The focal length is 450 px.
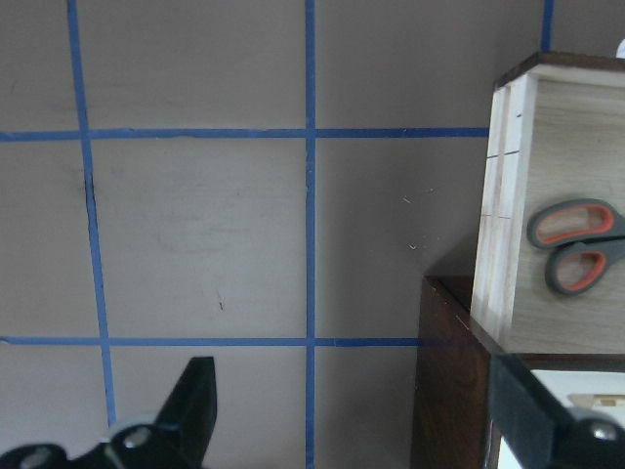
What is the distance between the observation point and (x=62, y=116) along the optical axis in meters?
0.480

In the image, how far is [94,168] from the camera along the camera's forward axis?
489 mm

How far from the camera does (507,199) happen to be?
0.355 meters

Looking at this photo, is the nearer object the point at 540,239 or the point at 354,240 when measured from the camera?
the point at 540,239

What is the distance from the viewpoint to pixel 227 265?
50.6cm

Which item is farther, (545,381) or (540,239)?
(540,239)

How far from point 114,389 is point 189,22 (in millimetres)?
420

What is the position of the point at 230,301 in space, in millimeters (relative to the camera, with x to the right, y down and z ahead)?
(-97, 77, 513)

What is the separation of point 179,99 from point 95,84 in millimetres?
89

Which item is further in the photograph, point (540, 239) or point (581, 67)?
point (540, 239)

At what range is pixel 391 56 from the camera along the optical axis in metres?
0.470

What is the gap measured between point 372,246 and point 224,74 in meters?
0.243

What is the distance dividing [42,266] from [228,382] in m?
0.247

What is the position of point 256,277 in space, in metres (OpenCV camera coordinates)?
(-0.068, 0.049, 0.508)

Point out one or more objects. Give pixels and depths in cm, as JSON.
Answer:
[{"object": "scissors", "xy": [576, 243], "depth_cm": 39.8}]

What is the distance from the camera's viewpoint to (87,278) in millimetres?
509

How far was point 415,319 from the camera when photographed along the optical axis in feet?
1.698

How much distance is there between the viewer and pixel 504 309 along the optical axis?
1.162 feet
